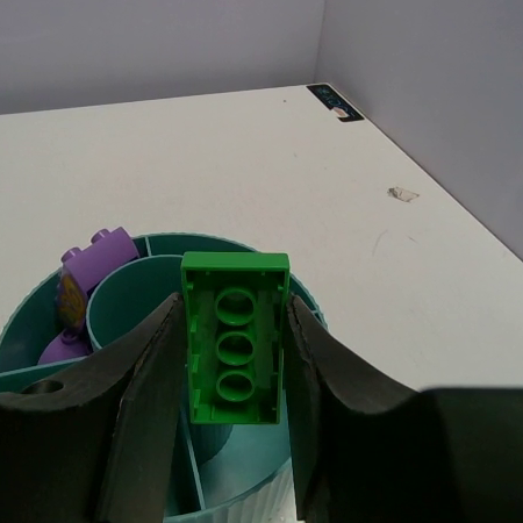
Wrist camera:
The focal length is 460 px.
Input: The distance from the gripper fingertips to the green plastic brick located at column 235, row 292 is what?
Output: 1.1 centimetres
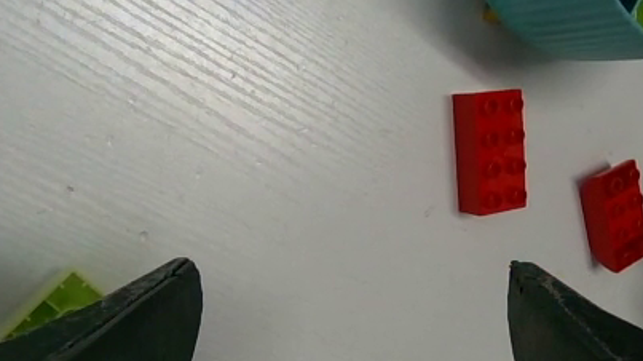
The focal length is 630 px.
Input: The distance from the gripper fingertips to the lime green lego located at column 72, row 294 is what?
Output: 13.8 centimetres
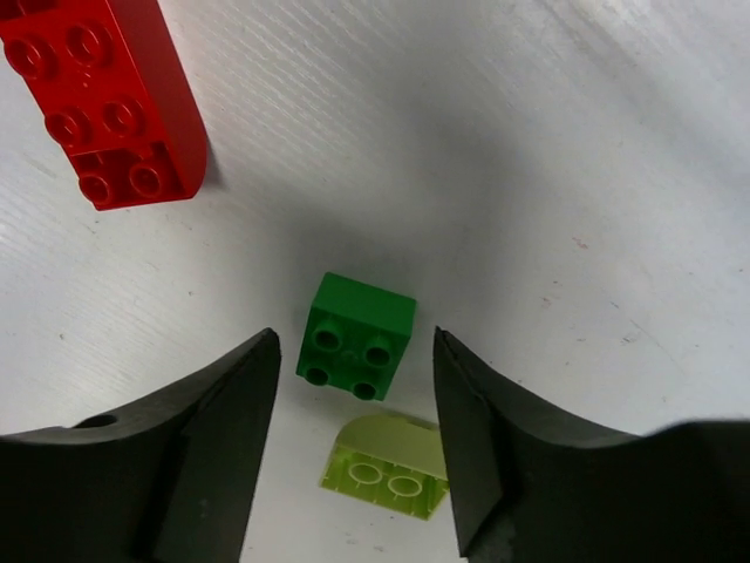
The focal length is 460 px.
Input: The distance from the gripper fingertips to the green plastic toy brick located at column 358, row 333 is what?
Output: 1.1 centimetres
